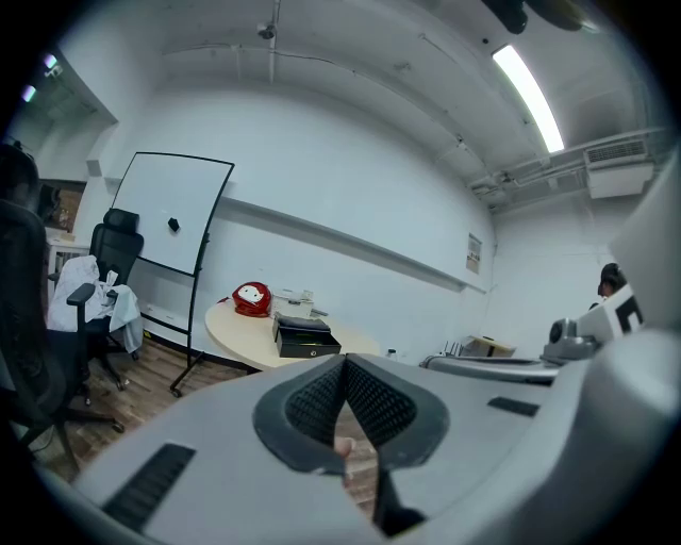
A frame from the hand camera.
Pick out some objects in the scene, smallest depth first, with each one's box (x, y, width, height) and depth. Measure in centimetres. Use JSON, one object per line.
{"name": "black box", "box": [273, 316, 69, 42], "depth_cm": 61.4}
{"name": "red plush toy", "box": [232, 282, 39, 35], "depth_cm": 82.0}
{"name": "white box", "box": [270, 290, 43, 28], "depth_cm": 86.8}

